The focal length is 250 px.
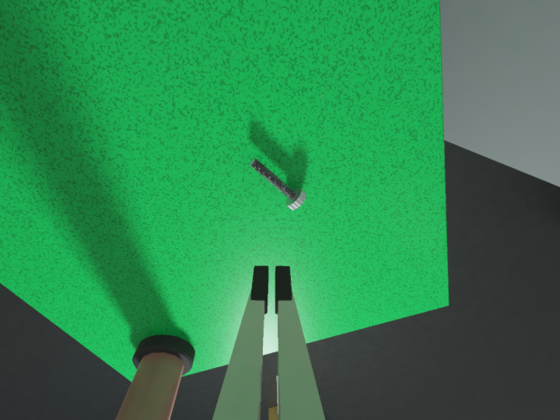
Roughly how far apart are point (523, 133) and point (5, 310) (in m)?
2.613

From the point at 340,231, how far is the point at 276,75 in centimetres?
18.3

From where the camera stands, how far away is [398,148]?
254 mm

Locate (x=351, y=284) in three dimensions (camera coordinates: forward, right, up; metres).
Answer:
(0.348, 0.099, -0.104)

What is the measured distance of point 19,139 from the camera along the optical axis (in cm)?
23.2

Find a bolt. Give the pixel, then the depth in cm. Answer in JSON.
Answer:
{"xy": [292, 195], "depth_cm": 25.7}

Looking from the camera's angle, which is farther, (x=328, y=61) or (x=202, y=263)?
(x=202, y=263)

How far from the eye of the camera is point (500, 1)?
49.8 cm

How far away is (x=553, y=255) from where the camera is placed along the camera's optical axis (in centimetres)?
157.4

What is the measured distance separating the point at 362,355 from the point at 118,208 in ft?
7.437

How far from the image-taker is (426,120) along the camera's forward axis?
0.241 metres

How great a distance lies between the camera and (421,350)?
2027mm

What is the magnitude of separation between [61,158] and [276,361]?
2.173 meters

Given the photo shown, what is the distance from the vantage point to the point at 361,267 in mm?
333

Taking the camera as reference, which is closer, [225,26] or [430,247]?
[225,26]

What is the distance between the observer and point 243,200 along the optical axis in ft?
0.900

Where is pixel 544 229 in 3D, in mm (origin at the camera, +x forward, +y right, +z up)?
(1464, 1555, -112)

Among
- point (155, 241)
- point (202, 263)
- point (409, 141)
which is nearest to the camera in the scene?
point (409, 141)
